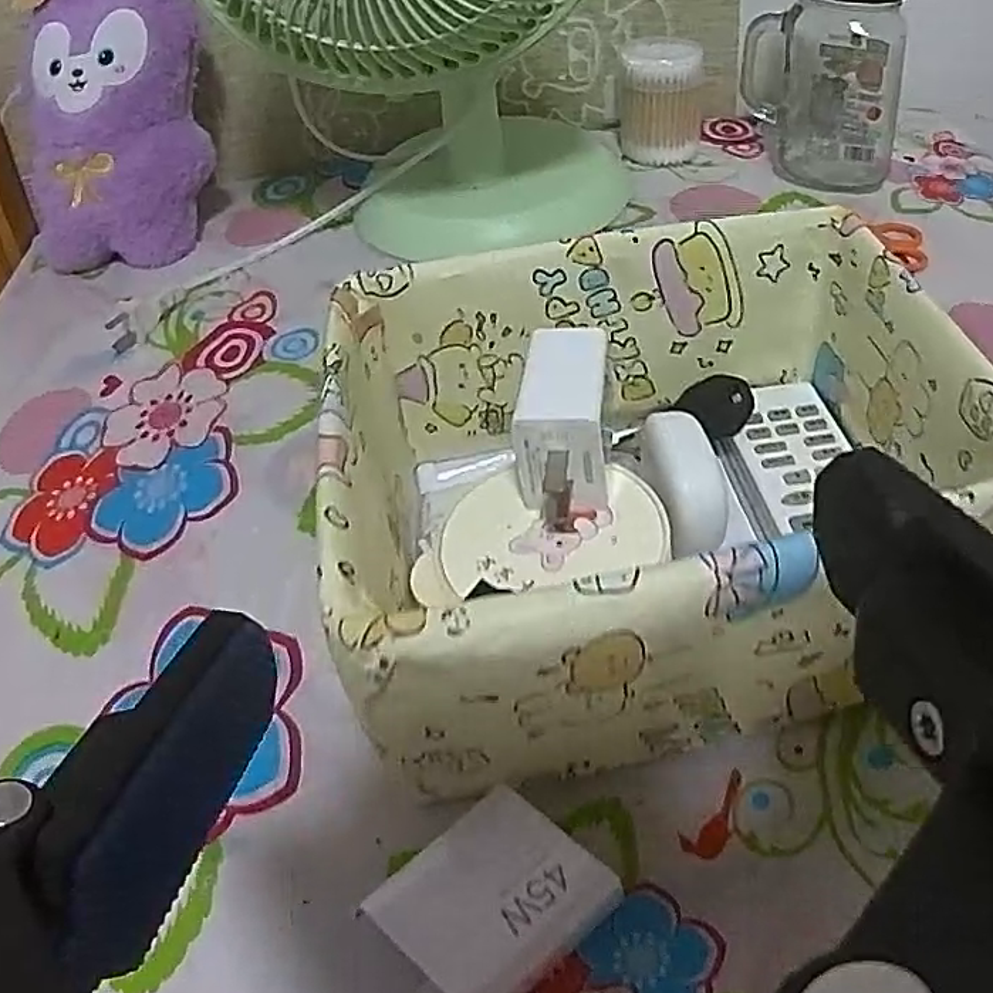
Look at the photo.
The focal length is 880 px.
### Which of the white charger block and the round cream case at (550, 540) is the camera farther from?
the round cream case

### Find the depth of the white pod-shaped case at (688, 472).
~0.290 m

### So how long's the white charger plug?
~0.064 m

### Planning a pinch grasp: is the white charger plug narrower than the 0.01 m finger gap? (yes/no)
no

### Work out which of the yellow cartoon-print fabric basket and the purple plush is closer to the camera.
the yellow cartoon-print fabric basket

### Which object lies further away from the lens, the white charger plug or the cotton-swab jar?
the cotton-swab jar

